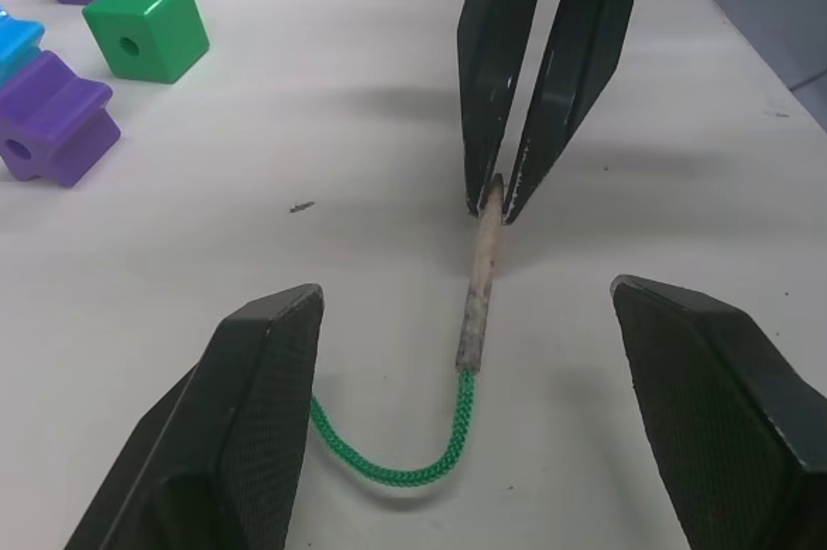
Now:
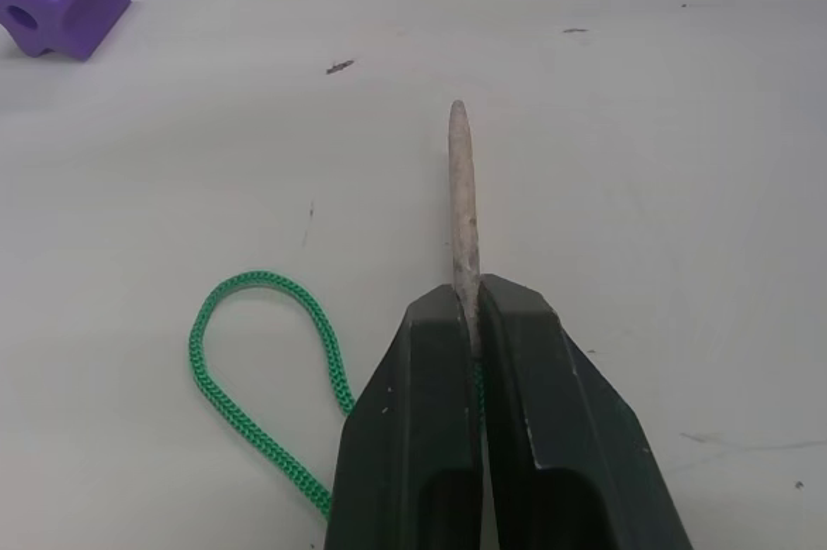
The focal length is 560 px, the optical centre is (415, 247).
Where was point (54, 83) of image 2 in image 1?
[38, 206]
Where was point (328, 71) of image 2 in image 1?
[291, 210]
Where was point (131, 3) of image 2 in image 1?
[121, 138]
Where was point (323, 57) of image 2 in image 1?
[288, 197]
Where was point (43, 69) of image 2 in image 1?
[29, 193]
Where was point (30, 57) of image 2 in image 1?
[20, 181]
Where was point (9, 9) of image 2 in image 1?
[7, 142]
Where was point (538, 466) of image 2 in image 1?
on the gripper
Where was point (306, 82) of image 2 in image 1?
[271, 219]
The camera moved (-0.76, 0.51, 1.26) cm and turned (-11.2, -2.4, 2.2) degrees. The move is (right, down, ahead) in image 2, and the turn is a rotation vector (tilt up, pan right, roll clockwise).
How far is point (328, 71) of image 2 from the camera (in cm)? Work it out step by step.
Same point in image 1: (291, 210)
Lens distortion: small
With the camera's turn undone = (291, 210) rotated by (11.2, 2.4, -2.2) degrees = (308, 103)
Disparity in y = 103 - 71 = 32 px
Pixels from centre = 103 - 247 = -144 px
Depth = (focal length · move down - pixels from centre · move ahead) / disparity = (560 · 0.51 - (-144) · 1.26) / 32 = (285.6 - (-181.44)) / 32 = 467.04 / 32 = 14.6 cm
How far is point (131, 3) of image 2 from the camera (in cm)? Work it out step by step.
Same point in image 1: (121, 138)
Lens distortion: small
With the camera's turn undone = (121, 138) rotated by (11.2, 2.4, -2.2) degrees = (128, 34)
Disparity in y = 34 - 3 = 31 px
Pixels from centre = 34 - 247 = -213 px
Depth = (focal length · move down - pixels from centre · move ahead) / disparity = (560 · 0.51 - (-213) · 1.26) / 31 = (285.6 - (-268.38)) / 31 = 553.98 / 31 = 17.9 cm
